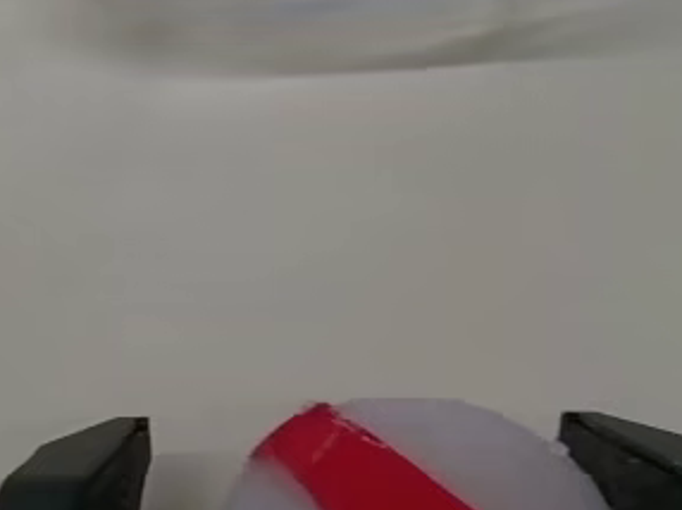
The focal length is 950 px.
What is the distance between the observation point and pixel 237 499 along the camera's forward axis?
83 millimetres

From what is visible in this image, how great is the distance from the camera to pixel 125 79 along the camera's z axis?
0.162 meters

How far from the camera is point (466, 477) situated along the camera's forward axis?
0.082m

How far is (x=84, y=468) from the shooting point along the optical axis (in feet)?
0.255

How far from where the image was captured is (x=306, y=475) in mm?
82

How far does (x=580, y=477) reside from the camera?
0.282 ft

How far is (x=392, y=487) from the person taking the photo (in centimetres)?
7.9

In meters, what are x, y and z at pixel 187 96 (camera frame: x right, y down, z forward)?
(-0.026, -0.027, 0.161)

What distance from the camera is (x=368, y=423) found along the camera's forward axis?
0.086 m

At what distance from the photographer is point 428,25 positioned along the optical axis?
16.9 cm

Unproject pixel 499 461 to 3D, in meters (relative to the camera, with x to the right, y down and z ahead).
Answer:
(0.014, 0.019, 0.084)
